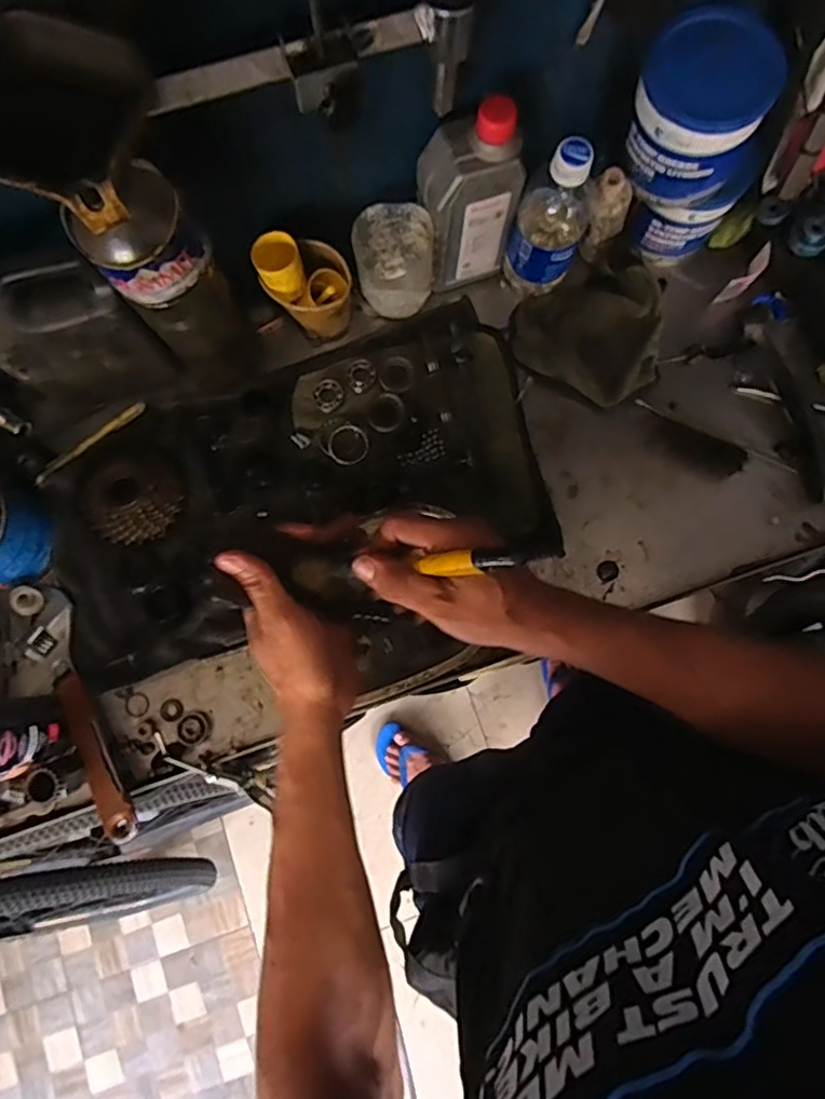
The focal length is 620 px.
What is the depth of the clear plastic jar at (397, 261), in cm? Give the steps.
Opposite edges: (392, 203), (392, 320)
Real span: about 11.1 cm
Apparent span = 320 - 203 = 117 px
Depth = focal length * real span / apparent span = 620 * 11.1 / 117 = 58.8 cm
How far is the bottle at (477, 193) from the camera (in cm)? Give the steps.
Opposite edges: (507, 96), (437, 292)
Real span: about 18.4 cm
Apparent span = sqrt((507 - 437)^2 + (292 - 96)^2) = 208 px
Depth = focal length * real span / apparent span = 620 * 18.4 / 208 = 54.8 cm
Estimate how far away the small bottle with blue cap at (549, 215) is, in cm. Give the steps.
Opposite edges: (587, 139), (521, 292)
Real span: about 14.9 cm
Apparent span = sqrt((587 - 521)^2 + (292 - 139)^2) = 167 px
Depth = focal length * real span / apparent span = 620 * 14.9 / 167 = 55.3 cm
